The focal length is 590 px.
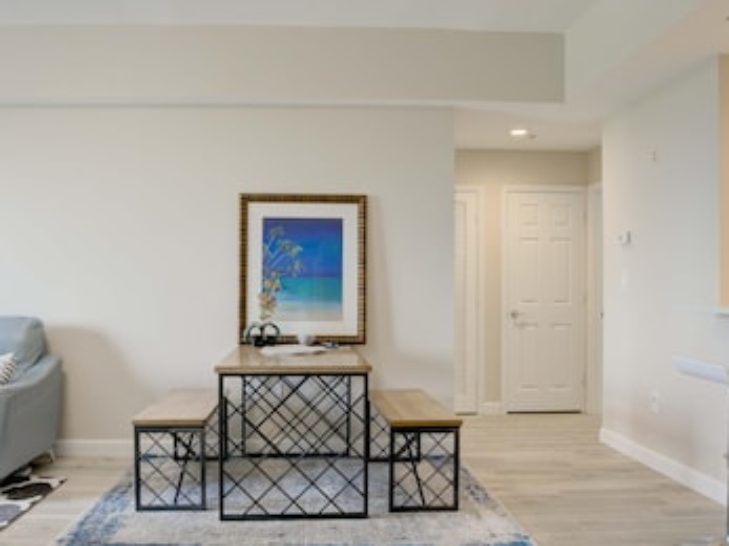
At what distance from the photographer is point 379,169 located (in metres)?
4.12

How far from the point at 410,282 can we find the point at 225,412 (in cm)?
151

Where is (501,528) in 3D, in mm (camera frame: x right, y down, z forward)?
(643, 1218, 2814)

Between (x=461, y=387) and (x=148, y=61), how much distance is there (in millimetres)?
3664

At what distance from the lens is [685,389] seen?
357 cm

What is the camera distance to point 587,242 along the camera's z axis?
5518mm

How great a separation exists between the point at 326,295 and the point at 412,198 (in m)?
0.89

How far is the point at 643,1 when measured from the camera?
10.3 feet

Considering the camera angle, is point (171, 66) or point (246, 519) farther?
point (171, 66)

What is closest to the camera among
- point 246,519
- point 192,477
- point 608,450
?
point 246,519

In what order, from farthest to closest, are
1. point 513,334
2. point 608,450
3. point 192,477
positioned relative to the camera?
point 513,334 > point 608,450 > point 192,477

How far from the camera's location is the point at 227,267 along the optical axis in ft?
13.2

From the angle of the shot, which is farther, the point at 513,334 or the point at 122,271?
the point at 513,334

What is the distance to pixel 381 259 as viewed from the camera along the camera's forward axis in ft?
13.5

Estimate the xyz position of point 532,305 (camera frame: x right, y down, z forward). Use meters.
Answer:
(1.51, 0.30, 5.46)

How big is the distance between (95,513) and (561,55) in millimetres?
3958

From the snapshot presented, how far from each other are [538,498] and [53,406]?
3035mm

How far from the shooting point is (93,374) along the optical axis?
3.95m

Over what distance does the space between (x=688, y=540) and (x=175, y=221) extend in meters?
3.43

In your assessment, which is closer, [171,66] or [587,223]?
[171,66]

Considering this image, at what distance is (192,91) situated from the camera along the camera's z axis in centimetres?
383

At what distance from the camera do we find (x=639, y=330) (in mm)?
3998

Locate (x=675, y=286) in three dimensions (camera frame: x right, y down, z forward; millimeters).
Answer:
(1851, 87, 3640)
